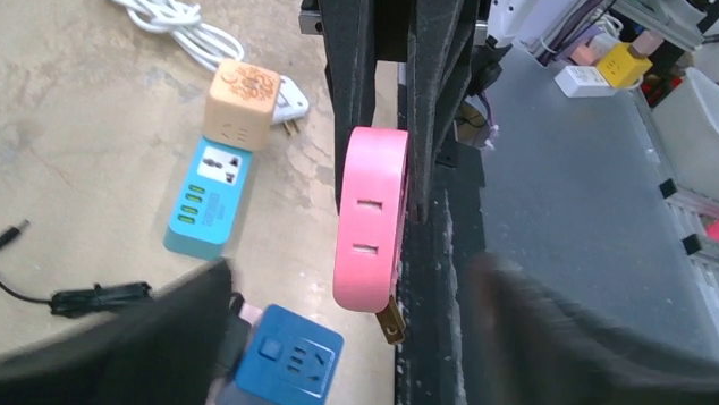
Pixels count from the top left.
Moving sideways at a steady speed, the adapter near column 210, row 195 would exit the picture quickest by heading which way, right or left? left
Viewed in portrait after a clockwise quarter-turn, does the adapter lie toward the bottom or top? top
